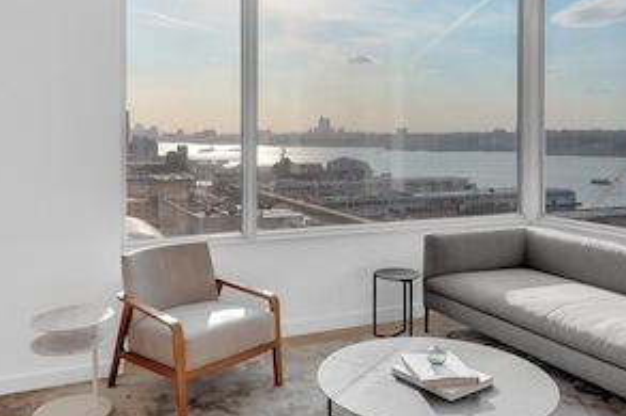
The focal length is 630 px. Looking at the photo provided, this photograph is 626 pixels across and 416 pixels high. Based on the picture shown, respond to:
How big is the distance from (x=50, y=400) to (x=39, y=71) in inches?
70.1

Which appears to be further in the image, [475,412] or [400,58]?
[400,58]

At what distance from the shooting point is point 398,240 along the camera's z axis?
4.76m

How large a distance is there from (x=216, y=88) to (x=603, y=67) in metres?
2.85

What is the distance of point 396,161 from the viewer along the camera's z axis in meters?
4.83

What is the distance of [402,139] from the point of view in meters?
4.84

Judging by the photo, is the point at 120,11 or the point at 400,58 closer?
the point at 120,11

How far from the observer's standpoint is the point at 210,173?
165 inches

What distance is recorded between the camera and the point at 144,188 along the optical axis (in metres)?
4.02

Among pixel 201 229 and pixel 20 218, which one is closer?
pixel 20 218

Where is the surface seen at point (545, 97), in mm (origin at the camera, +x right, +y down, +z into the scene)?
(1908, -927, 5092)

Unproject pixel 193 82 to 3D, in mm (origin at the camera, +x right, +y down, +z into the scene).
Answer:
(-795, -845, 4073)

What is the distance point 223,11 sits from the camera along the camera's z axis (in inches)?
161

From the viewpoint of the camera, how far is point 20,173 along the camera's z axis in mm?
3460

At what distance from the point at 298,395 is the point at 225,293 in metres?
0.95

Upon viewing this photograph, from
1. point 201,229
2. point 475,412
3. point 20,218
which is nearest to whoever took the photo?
point 475,412

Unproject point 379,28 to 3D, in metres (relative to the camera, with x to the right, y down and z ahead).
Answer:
(0.50, -1.38, 4.65)

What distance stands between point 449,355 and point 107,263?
2031 mm

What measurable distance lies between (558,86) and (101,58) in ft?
11.5

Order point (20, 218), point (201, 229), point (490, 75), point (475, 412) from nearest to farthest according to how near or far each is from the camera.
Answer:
point (475, 412), point (20, 218), point (201, 229), point (490, 75)

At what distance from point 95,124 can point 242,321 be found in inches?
55.6

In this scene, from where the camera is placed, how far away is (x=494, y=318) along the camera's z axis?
12.8ft

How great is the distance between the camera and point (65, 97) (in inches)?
138
